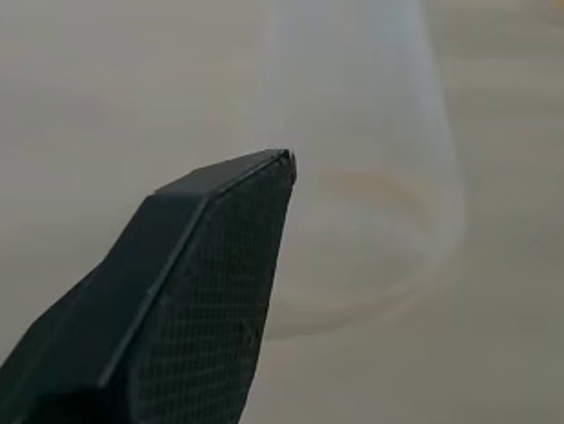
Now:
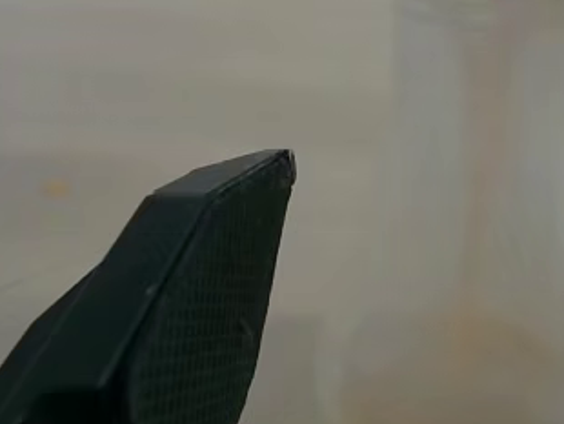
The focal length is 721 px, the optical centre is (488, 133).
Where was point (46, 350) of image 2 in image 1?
on the gripper
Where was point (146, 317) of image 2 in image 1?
on the gripper
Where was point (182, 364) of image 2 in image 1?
on the gripper
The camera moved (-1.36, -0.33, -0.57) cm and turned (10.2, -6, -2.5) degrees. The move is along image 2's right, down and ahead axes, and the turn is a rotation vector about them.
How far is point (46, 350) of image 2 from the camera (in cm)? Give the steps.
Match in image 1: it moves with the camera, so can't triangulate
Estimated depth ≈ 5.8 cm
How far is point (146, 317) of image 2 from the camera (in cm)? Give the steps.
Match in image 1: it moves with the camera, so can't triangulate
Estimated depth ≈ 6.0 cm
